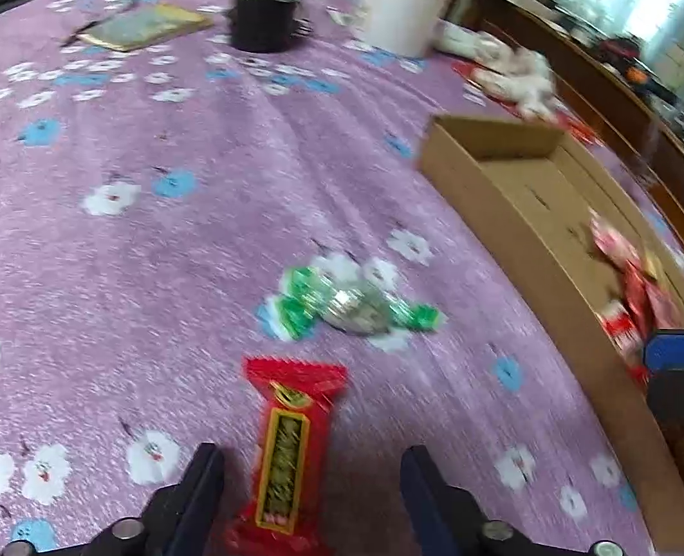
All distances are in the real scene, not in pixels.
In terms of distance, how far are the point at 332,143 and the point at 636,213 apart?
286mm

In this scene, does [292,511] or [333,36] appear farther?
[333,36]

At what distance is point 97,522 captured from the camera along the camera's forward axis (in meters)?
0.088

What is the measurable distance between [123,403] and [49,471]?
37 mm

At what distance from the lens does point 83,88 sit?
21.4 centimetres

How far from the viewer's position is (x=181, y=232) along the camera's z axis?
0.163m

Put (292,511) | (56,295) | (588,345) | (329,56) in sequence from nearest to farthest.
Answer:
(292,511) < (56,295) < (588,345) < (329,56)

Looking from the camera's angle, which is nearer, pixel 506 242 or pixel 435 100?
pixel 506 242

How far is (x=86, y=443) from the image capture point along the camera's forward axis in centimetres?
10.2

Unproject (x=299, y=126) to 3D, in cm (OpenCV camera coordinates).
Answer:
(-2.4, -9.4, 23.1)

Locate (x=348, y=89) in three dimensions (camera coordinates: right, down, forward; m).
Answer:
(0.007, -0.146, 0.281)

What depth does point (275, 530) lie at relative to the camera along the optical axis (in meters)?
0.102

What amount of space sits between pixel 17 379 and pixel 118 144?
138mm

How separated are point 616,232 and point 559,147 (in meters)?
0.119

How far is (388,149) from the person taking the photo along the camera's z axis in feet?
0.803

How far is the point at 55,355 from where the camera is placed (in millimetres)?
115

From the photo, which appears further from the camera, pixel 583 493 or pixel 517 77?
pixel 517 77

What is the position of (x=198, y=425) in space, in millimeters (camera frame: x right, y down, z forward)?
(-48, 48, 119)

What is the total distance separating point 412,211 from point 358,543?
0.166m

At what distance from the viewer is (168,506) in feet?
0.242

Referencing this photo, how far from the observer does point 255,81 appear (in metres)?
0.248

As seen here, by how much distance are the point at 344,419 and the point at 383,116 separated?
0.218 meters

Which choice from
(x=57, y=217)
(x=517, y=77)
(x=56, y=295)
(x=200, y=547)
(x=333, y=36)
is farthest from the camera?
(x=517, y=77)
